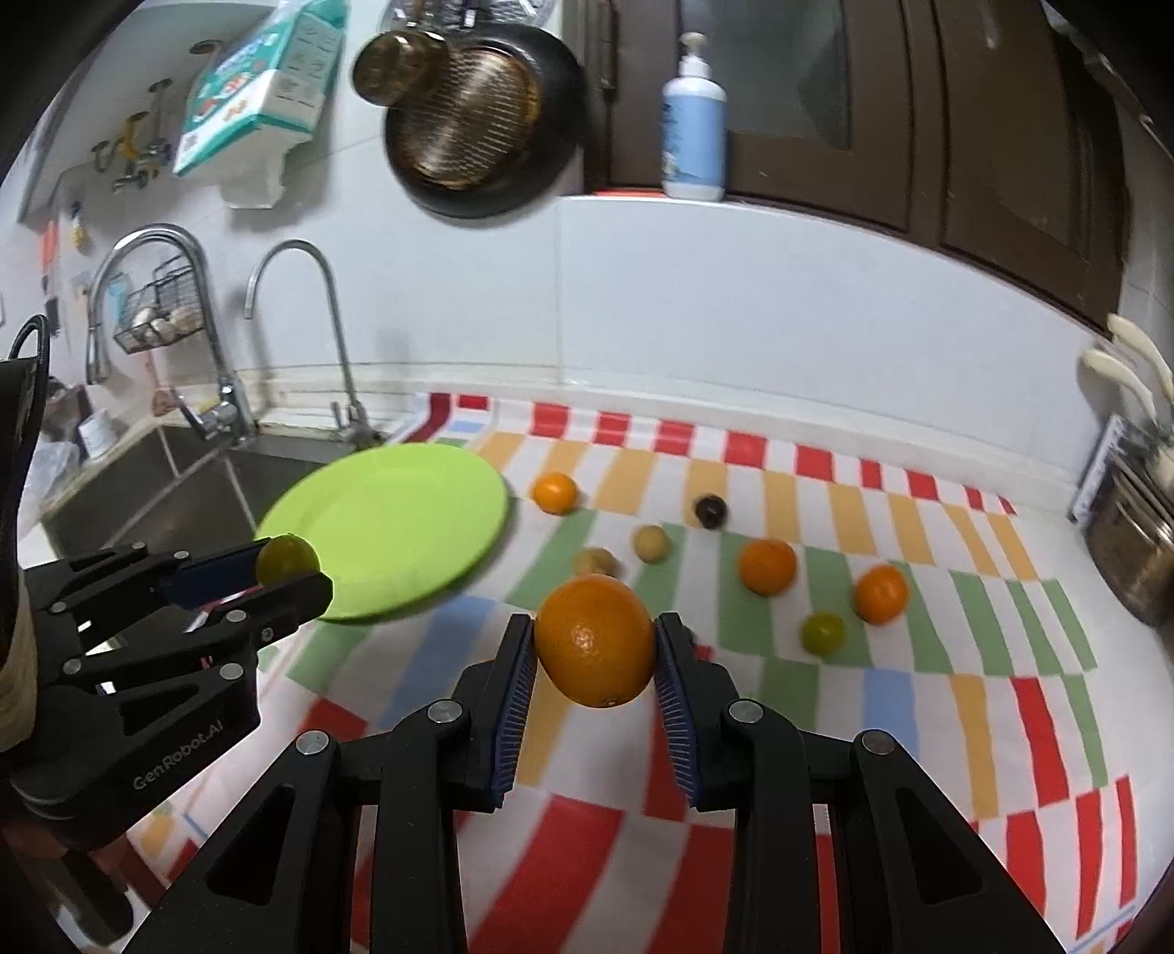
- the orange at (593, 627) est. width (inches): 1.1
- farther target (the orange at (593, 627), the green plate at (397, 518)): green plate
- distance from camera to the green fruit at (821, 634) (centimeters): 24.2
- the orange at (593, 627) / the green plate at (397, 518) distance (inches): 11.7
